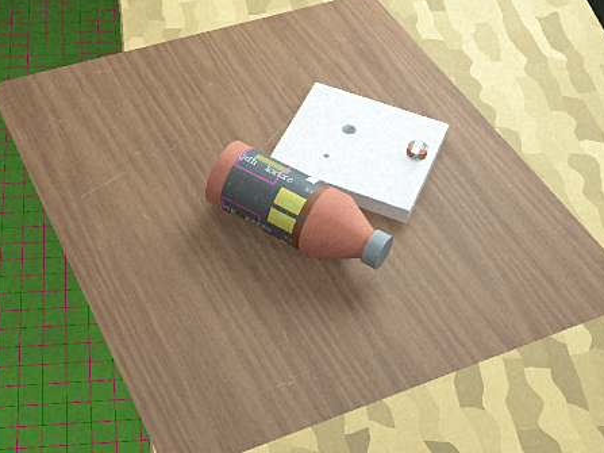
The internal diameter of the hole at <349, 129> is 14 millimeters.
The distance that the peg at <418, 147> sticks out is 10 millimeters.
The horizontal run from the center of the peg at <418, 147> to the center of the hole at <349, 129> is 66 millimeters.
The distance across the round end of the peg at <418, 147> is 19 millimeters.
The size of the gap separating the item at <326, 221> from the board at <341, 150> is 18 millimeters.
